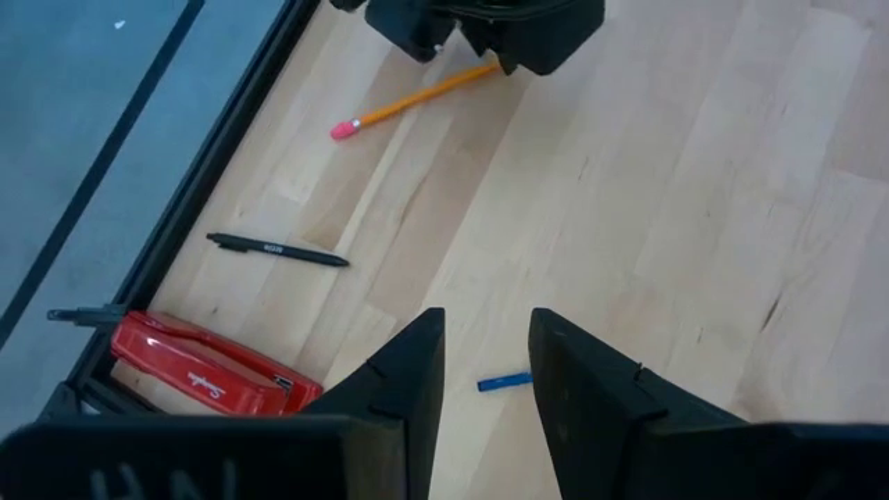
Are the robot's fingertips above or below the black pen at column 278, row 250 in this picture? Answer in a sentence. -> In the picture, the robot's fingertips are below the black pen at column 278, row 250.
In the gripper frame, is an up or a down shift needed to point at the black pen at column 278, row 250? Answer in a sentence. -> To aim directly at the black pen at column 278, row 250, the end effector must shift, in its own frame, down.
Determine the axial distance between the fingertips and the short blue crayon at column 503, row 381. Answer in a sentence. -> The axial distance from the jaws to the short blue crayon at column 503, row 381 is 19.4 centimeters.
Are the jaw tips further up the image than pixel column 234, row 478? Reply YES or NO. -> YES.
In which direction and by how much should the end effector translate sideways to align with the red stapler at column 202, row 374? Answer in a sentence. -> Laterally, the red stapler at column 202, row 374 lies away from the gripper tips by 19.5 centimeters left.
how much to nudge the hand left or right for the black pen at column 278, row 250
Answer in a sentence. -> The horizontal offset in the image from the tool tip to the black pen at column 278, row 250 is 16.5 centimeters left.
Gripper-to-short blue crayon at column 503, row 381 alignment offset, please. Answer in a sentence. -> To face the short blue crayon at column 503, row 381 head-on, the hand should translate 3.1 centimeters right and 15.4 centimeters down.
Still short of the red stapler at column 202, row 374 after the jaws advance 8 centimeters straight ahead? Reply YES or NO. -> YES
